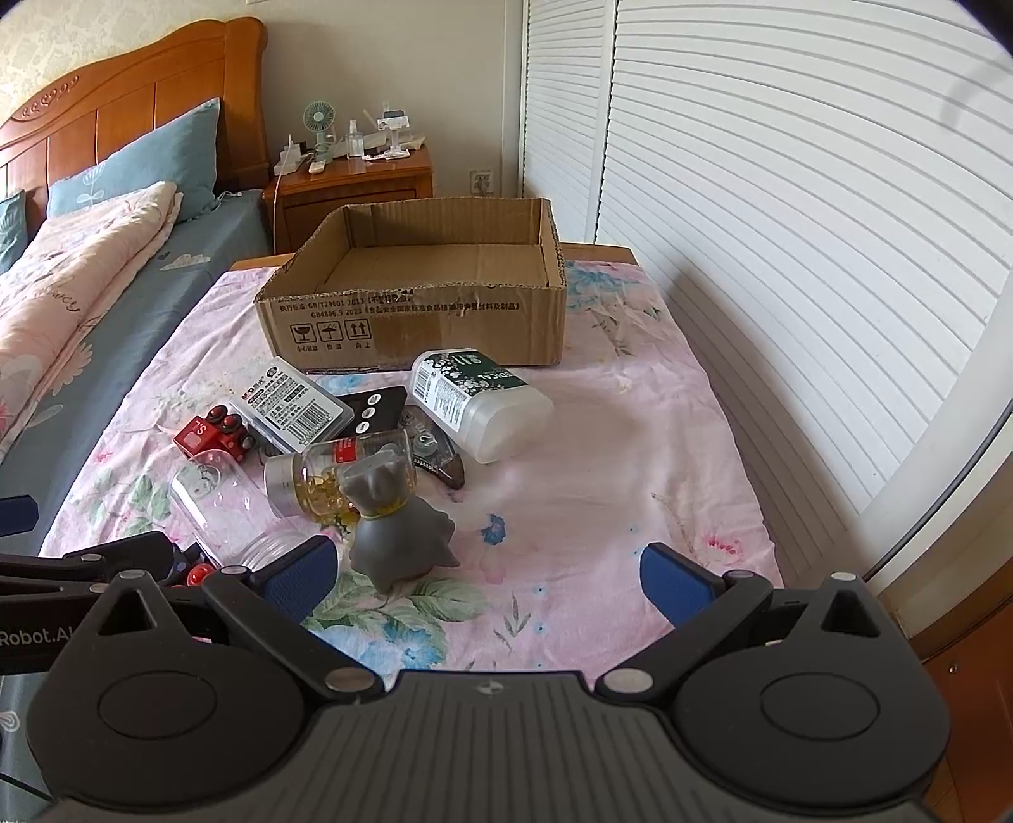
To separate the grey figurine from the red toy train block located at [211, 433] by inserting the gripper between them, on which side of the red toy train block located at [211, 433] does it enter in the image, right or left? right
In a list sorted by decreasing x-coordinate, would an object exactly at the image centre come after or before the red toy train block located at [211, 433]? before
